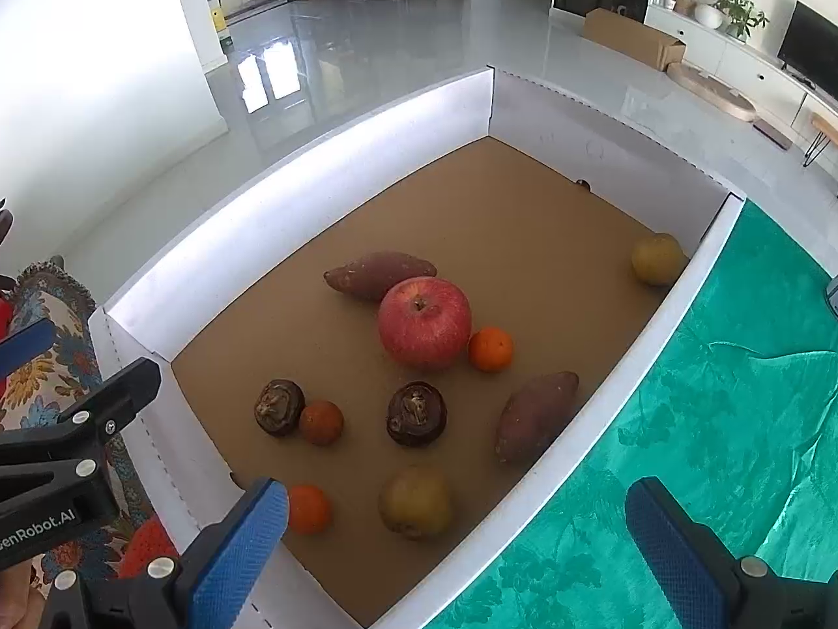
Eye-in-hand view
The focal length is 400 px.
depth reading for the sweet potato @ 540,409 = 25.1cm.
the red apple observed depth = 25.3cm.
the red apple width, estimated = 6.1cm.
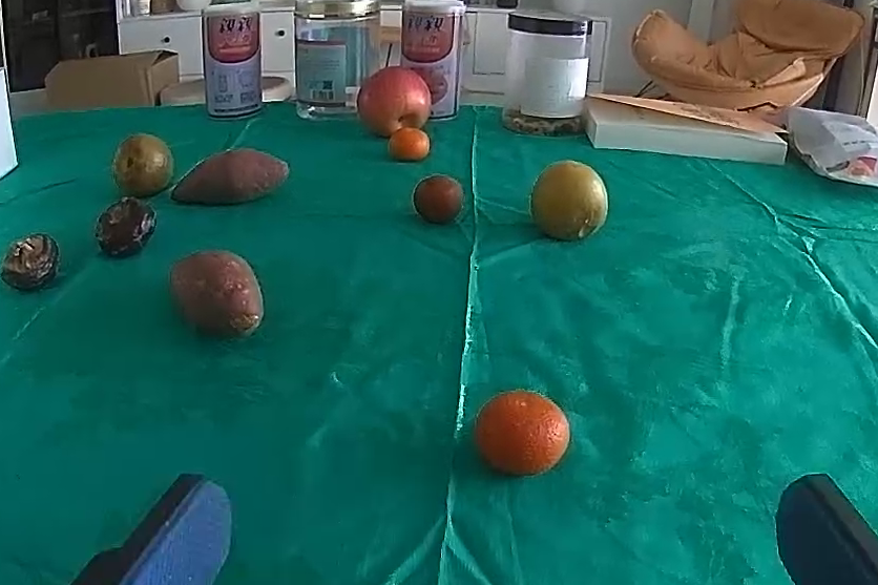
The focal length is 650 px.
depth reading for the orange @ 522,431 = 22.4cm.
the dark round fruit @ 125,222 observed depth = 34.7cm.
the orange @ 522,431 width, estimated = 3.4cm.
